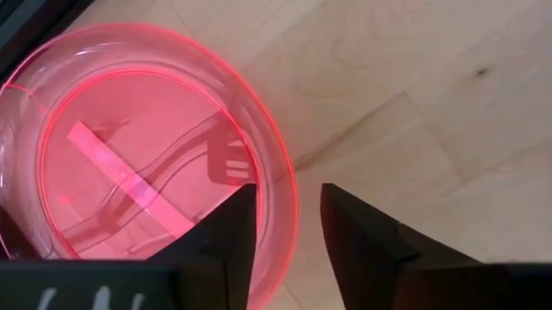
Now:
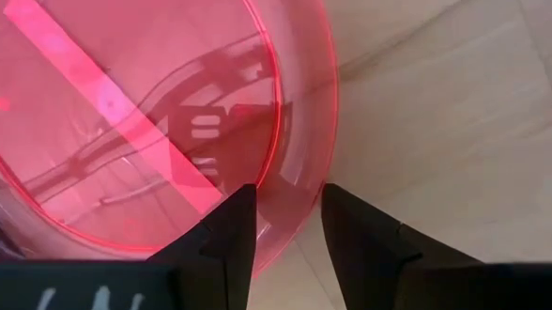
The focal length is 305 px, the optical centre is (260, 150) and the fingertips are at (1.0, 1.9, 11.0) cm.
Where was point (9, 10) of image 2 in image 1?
[71, 136]
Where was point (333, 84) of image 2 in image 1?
[290, 174]
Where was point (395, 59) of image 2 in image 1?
[337, 150]
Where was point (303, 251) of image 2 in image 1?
[290, 291]
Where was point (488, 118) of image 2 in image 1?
[410, 186]
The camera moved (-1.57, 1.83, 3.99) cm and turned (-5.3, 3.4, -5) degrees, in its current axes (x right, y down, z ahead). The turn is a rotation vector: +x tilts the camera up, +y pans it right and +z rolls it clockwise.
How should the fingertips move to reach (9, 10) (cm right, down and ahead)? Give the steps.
Match in image 1: (71, 136)
Lens distortion: small
Without the rotation = (71, 136) rotated by (5.3, -3.4, 5) degrees = (46, 88)
Shift in y = 88 - 10 = 78 px
Pixels from centre = 88 - 150 = -62 px
Depth = (focal length × move down - pixels from centre × move ahead) / shift = (305 × 1.83 - (-62) × 3.99) / 78 = (558.15 - (-247.38)) / 78 = 805.53 / 78 = 10.3 cm
Right of the camera = (x - centre x) × depth / focal length = (9 - 260) × 10.3 / 305 = -8.5 cm
Down from the camera = (y - centre y) × depth / focal length = (10 - 150) × 10.3 / 305 = -4.7 cm
From the fingertips = (right, down, depth) - fingertips = (-8.5, -4.7, 10.3) - (1.0, 1.9, 11.0) = (-9.5, -6.6, -0.7) cm
Between the fingers? no
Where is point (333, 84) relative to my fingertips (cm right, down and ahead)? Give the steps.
Match in image 1: (290, 174)
Lens distortion: small
Without the rotation = (290, 174) rotated by (5.3, -3.4, 5) degrees = (271, 147)
Shift in y = 147 - 84 = 63 px
Pixels from centre = 147 - 150 = -3 px
Depth = (focal length × move down - pixels from centre × move ahead) / shift = (305 × 1.83 - (-3) × 3.99) / 63 = (558.15 - (-11.97)) / 63 = 570.12 / 63 = 9.0 cm
Right of the camera = (x - centre x) × depth / focal length = (333 - 260) × 9.0 / 305 = 2.2 cm
Down from the camera = (y - centre y) × depth / focal length = (84 - 150) × 9.0 / 305 = -1.9 cm
From the fingertips = (right, down, depth) - fingertips = (2.2, -1.9, 9.0) - (1.0, 1.9, 11.0) = (1.2, -3.8, -2.0) cm
Between the fingers? no
